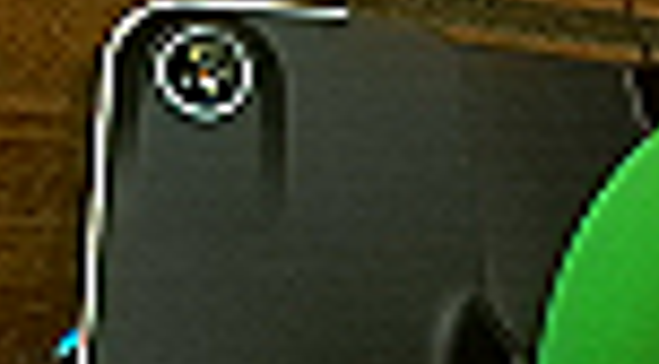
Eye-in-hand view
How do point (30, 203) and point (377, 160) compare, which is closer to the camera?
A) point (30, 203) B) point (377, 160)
B)
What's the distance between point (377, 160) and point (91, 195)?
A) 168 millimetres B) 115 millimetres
A)
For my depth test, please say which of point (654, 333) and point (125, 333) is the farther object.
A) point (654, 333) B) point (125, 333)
B)
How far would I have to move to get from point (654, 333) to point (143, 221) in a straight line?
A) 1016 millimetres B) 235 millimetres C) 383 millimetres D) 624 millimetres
C)
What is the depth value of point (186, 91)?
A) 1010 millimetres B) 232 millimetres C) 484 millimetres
C)
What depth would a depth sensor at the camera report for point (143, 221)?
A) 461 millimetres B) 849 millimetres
A)
